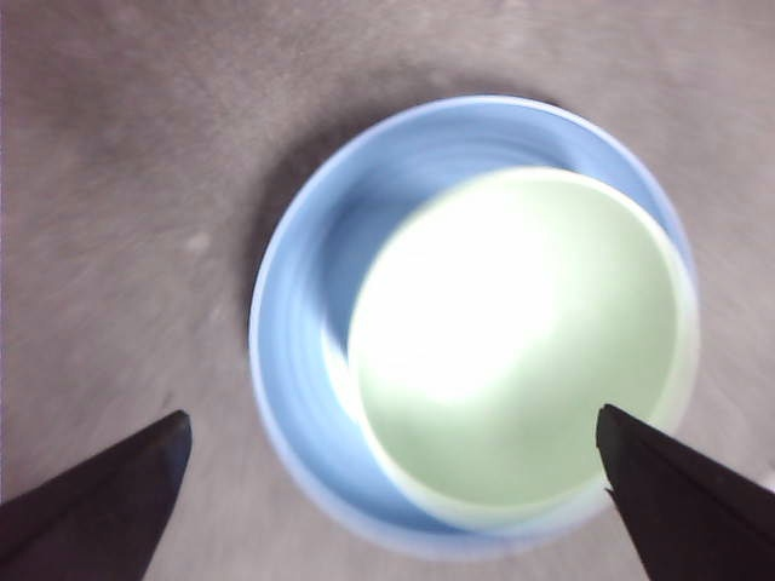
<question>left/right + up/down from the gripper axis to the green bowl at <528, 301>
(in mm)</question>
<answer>right 62 millimeters / down 25 millimeters</answer>
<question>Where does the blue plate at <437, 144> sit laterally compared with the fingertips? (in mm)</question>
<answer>right 16 millimeters</answer>
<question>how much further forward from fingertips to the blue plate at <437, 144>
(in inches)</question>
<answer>approximately 5.4 inches</answer>
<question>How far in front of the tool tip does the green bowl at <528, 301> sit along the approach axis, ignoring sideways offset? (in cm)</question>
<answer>approximately 13.8 centimeters</answer>
